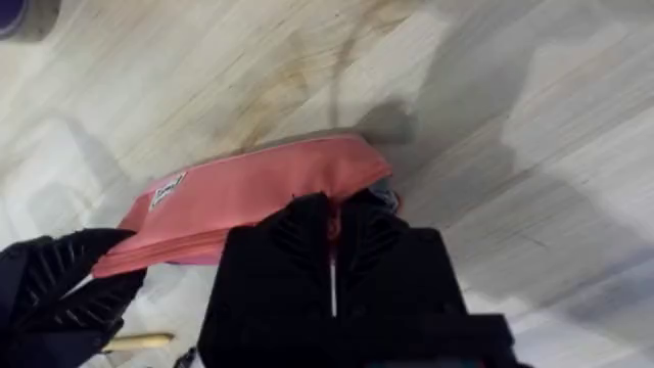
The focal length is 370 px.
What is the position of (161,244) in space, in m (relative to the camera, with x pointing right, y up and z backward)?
(-0.111, -0.043, -0.245)

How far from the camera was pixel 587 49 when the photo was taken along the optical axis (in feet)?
0.757

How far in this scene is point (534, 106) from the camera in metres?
0.245

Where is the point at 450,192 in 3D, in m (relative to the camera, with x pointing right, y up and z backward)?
(0.086, -0.010, -0.272)

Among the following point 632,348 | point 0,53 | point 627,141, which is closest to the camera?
point 627,141

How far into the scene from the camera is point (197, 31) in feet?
0.974

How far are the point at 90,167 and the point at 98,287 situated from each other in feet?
0.496

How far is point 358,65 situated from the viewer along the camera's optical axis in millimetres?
269

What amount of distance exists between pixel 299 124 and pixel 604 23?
0.679 feet

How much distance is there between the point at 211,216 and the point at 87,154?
20.0cm

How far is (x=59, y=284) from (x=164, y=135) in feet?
0.456

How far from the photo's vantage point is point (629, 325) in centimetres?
25.9

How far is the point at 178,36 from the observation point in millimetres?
302

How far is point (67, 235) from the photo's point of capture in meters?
0.254

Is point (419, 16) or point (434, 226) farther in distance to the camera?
point (434, 226)

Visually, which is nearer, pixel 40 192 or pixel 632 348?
pixel 632 348

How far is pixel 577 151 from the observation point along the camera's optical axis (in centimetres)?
24.4

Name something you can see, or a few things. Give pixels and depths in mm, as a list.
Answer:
- bag (245, 189): 240 mm
